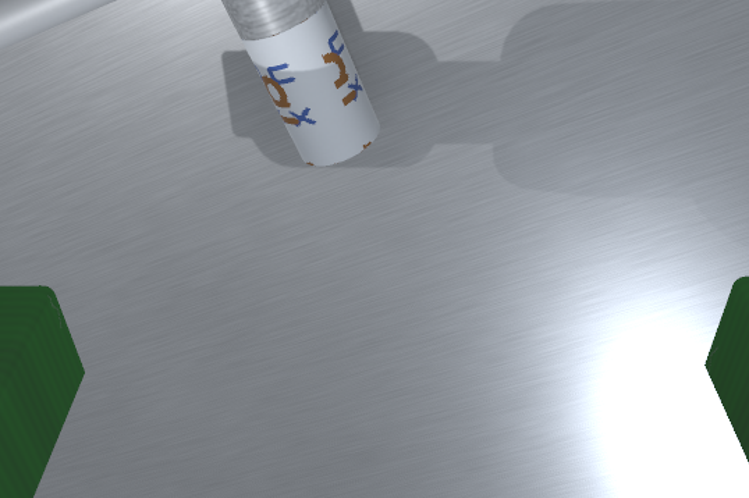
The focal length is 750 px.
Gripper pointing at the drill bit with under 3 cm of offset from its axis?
no
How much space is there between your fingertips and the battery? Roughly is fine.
approximately 6 cm
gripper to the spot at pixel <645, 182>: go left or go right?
right
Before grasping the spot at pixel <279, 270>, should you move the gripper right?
no
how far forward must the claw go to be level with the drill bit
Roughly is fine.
approximately 7 cm
